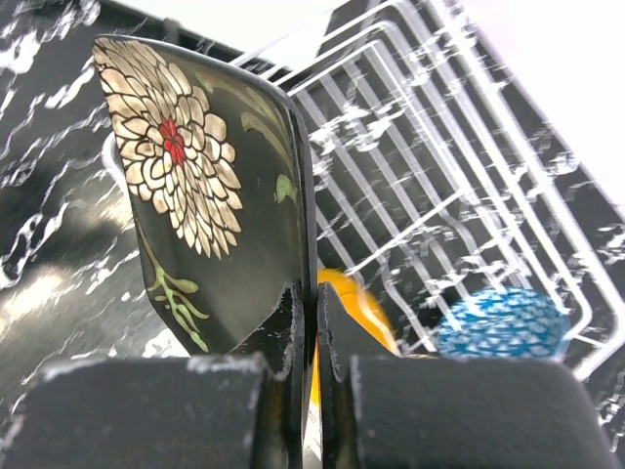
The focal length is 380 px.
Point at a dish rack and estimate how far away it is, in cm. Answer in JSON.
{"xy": [441, 205], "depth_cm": 45.4}
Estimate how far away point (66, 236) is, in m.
0.373
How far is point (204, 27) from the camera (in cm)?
37.1
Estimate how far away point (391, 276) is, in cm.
44.0
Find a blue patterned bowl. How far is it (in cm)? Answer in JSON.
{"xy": [521, 324], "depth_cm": 38.1}
